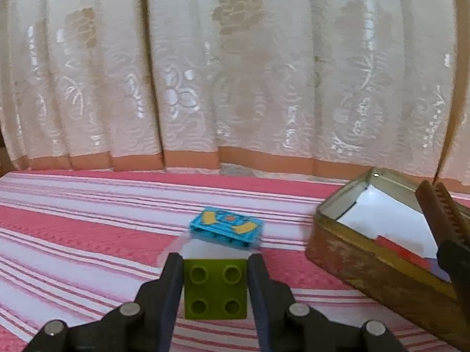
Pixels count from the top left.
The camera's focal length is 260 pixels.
Q1. Does moving the tin at (x=369, y=279) to the image centre require increasing its x-coordinate?
A1. no

Q2. Does dragging the tin at (x=369, y=279) rightward take it away from the middle of the image?
A2. yes

Q3. Pulled directly away from the camera, would the blue printed brick at (x=226, y=231) lead the way ahead of the green studded brick at (x=216, y=290)?
A3. yes

